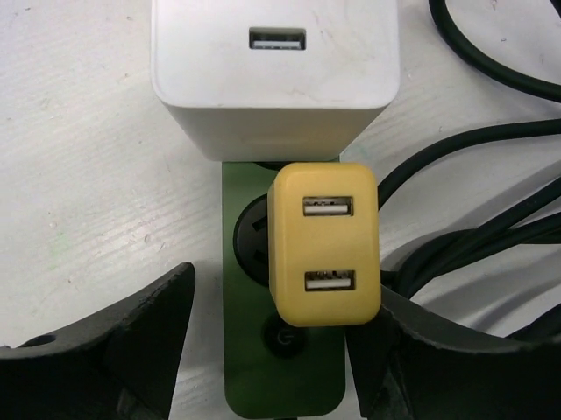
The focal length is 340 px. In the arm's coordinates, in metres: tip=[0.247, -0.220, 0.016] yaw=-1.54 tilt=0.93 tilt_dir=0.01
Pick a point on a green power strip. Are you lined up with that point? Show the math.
Green power strip: pixel (280, 385)
Going straight down, the gripper lands at: (267, 269)
Offset right in the image ≈ 0.006 m
Offset up in the image ≈ -0.039 m
Image right, in the arm's axes = (cos(yaw), sin(yaw)) = (cos(-1.54), sin(-1.54)) = (0.031, -1.000)
Image up, in the arm's axes = (-sin(yaw), cos(yaw)) = (1.000, 0.031)
Move = offset right × image right + offset up × image up = 0.006 × (0.031, -1.000) + (-0.039) × (1.000, 0.031) = (-0.039, -0.007) m
Target = tip + move = (0.247, -0.220) + (-0.039, -0.007) = (0.208, -0.227) m
Distance to move = √((-0.039)² + (-0.007)²) = 0.040 m
Lined up (within 0.02 m)? 0.040 ≥ 0.02, so no
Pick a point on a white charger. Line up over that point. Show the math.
White charger: pixel (276, 66)
Going straight down, the gripper lands at: (267, 269)
Offset right in the image ≈ 0.002 m
Offset up in the image ≈ 0.050 m
Image right, in the arm's axes = (cos(yaw), sin(yaw)) = (cos(-1.54), sin(-1.54)) = (0.031, -1.000)
Image up, in the arm's axes = (-sin(yaw), cos(yaw)) = (1.000, 0.031)
Move = offset right × image right + offset up × image up = 0.002 × (0.031, -1.000) + 0.050 × (1.000, 0.031) = (0.050, 0.000) m
Target = tip + move = (0.247, -0.220) + (0.050, 0.000) = (0.297, -0.220) m
Distance to move = √(0.050² + 0.000²) = 0.050 m
Lined up already (within 0.02 m)? 0.050 ≥ 0.02, so no
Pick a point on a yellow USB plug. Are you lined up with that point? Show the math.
Yellow USB plug: pixel (325, 245)
Going straight down, the gripper lands at: (267, 269)
Offset right in the image ≈ 0.014 m
Offset up in the image ≈ 0.012 m
Image right, in the arm's axes = (cos(yaw), sin(yaw)) = (cos(-1.54), sin(-1.54)) = (0.031, -1.000)
Image up, in the arm's axes = (-sin(yaw), cos(yaw)) = (1.000, 0.031)
Move = offset right × image right + offset up × image up = 0.014 × (0.031, -1.000) + 0.012 × (1.000, 0.031) = (0.012, -0.014) m
Target = tip + move = (0.247, -0.220) + (0.012, -0.014) = (0.259, -0.234) m
Distance to move = √(0.012² + (-0.014)²) = 0.018 m
Lined up (within 0.02 m)? 0.018 < 0.02, so yes
